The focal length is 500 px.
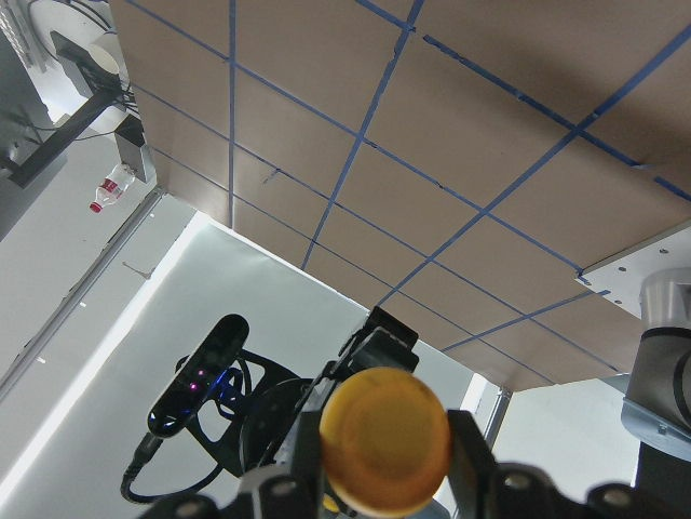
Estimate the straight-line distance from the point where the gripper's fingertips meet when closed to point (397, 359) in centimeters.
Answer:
6.6

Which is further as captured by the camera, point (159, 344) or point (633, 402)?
point (159, 344)

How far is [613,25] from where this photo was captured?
19.06 inches

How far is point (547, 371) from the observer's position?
1.261m

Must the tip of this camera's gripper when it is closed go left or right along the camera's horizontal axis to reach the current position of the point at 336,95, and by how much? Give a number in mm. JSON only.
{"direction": "left", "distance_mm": 34}

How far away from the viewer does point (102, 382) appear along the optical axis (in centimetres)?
219.8

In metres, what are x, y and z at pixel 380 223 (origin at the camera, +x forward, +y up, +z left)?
(1.025, 0.068, -0.059)

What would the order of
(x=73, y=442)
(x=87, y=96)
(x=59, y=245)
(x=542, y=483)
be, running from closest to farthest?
1. (x=542, y=483)
2. (x=87, y=96)
3. (x=73, y=442)
4. (x=59, y=245)

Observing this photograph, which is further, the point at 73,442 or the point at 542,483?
the point at 73,442

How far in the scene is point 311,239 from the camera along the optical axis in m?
1.260

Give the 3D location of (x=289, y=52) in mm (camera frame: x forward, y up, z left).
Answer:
(728, 297, 90)

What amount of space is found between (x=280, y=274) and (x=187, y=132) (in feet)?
4.397

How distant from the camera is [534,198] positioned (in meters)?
0.746

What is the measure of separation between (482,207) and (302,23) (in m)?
0.395

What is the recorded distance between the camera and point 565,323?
101.5 cm

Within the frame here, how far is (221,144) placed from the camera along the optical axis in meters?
1.062

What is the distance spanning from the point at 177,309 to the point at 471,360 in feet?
4.698

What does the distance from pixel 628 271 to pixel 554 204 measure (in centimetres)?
16.6

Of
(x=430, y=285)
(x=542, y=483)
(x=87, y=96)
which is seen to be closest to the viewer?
(x=542, y=483)

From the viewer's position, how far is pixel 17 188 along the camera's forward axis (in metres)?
1.273

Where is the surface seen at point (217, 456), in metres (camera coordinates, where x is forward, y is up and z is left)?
(0.302, -0.121, 0.081)

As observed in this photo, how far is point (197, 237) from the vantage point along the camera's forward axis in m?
2.395

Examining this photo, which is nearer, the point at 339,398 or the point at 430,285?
the point at 339,398

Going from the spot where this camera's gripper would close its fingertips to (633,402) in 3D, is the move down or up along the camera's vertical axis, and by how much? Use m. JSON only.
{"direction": "down", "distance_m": 0.132}

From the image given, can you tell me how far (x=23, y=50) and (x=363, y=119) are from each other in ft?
3.259

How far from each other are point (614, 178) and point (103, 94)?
1124 millimetres

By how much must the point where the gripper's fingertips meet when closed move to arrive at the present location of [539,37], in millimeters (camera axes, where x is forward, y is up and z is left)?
(371, 293, -189)
